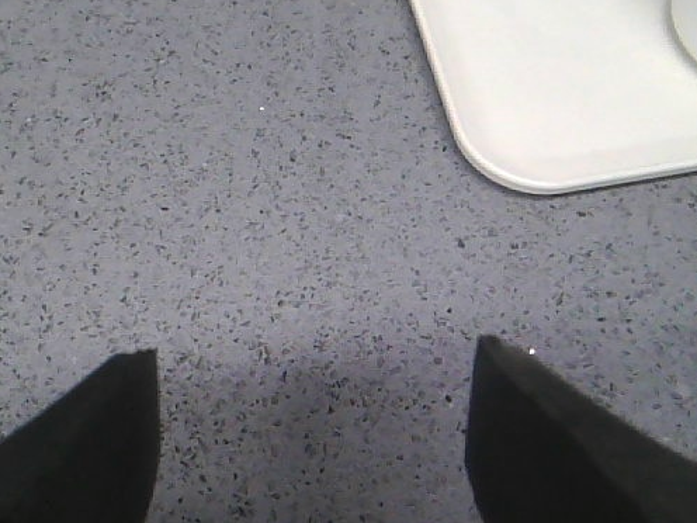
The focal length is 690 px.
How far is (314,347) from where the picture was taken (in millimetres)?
245

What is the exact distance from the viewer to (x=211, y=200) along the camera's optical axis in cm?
26.7

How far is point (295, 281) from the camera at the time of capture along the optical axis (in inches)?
10.05

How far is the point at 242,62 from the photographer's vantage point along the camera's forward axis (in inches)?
11.62

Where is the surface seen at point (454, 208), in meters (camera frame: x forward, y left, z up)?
(0.272, -0.042, 0.021)

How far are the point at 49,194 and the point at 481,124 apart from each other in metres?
0.176

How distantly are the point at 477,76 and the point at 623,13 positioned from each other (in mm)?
78

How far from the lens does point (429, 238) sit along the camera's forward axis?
266 millimetres

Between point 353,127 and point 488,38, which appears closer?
point 353,127

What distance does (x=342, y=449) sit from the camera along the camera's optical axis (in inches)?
9.13

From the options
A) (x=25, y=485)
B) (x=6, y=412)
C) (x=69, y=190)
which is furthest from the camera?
(x=69, y=190)

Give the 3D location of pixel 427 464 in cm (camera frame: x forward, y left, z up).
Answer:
(23.2, -2.6, -6.7)

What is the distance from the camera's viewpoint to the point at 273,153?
277 mm

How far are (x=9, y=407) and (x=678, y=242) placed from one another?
0.819 feet

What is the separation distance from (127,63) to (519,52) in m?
0.171

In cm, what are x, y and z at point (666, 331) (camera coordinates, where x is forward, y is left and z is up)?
(25.7, -11.4, -2.5)

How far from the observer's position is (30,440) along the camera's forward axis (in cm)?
8.3

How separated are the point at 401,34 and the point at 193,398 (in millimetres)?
181

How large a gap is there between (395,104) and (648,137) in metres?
0.104

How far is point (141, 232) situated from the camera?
10.22 inches

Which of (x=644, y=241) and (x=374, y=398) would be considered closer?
(x=374, y=398)

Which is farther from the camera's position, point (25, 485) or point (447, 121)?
point (447, 121)

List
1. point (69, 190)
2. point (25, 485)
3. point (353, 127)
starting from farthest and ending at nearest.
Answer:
point (353, 127) > point (69, 190) > point (25, 485)
